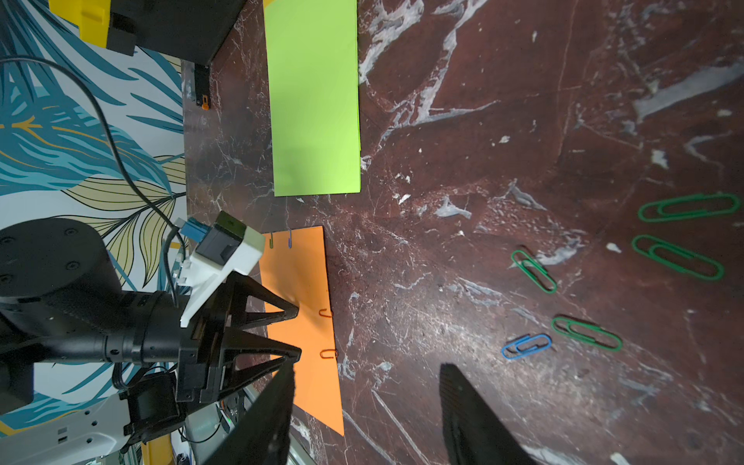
Placing a thin print of this photo face up on a lightbox and looking down, which side would the blue paperclip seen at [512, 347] appear on: right or left?
(A) right
(B) left
(A) right
Is the blue paperclip more or less of a hazard to an arm working on the left side of the view than to one on the right?
(A) more
(B) less
(B) less
